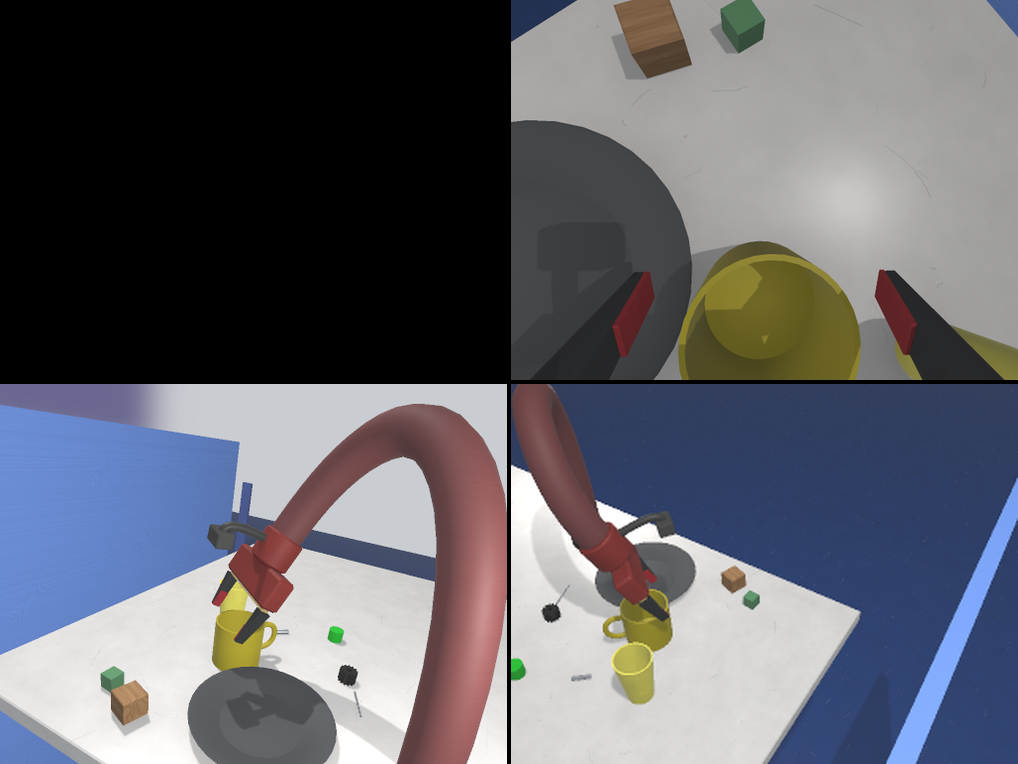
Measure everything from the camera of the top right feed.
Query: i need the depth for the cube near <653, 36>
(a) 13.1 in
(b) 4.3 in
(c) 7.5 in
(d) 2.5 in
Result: (c)
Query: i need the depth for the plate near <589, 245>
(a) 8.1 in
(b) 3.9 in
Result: (a)
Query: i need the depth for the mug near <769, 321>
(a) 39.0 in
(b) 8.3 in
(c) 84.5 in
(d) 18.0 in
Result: (b)
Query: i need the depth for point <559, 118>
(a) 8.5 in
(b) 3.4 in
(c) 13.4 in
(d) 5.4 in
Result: (a)
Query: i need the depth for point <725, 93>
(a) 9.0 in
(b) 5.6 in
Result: (a)
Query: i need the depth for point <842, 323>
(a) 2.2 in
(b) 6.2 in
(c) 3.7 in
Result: (b)
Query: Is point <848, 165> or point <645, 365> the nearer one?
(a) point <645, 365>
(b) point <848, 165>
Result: (a)
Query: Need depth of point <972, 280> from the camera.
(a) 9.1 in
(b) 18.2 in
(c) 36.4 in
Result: (a)
